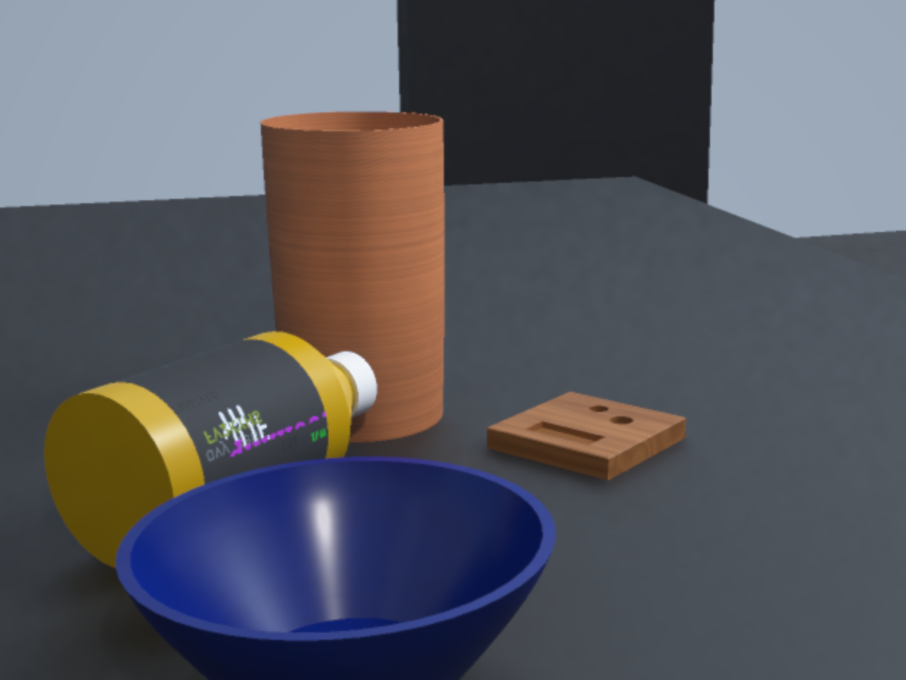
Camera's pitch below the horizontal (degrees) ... 16
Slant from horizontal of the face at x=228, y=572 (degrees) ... 55
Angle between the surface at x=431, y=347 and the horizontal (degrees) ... 88
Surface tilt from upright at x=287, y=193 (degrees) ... 1
